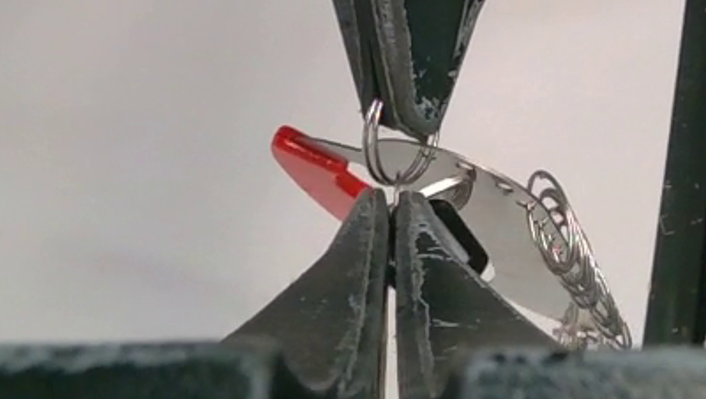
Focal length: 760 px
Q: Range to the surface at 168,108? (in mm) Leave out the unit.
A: 656
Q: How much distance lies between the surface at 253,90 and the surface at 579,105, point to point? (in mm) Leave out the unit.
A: 266
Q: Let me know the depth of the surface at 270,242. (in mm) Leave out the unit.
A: 584
